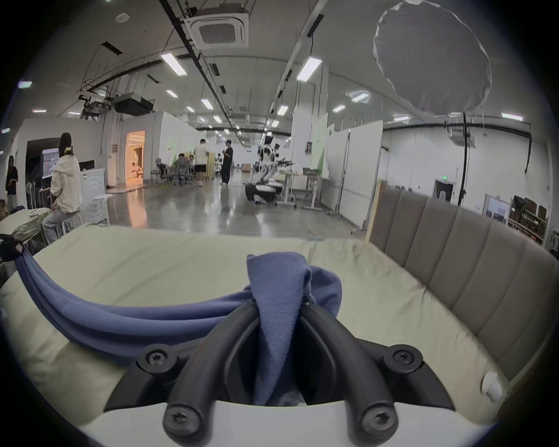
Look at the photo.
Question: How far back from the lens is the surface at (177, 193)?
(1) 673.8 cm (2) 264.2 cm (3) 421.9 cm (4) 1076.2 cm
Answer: 3

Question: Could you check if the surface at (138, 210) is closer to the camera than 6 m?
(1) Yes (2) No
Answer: 1

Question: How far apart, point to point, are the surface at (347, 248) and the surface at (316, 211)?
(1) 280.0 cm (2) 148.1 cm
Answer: 1

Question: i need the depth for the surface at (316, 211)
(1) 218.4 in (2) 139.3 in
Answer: 2

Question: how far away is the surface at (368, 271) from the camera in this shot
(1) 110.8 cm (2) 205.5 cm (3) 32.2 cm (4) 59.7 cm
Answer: 4

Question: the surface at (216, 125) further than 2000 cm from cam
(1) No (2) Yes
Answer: 1

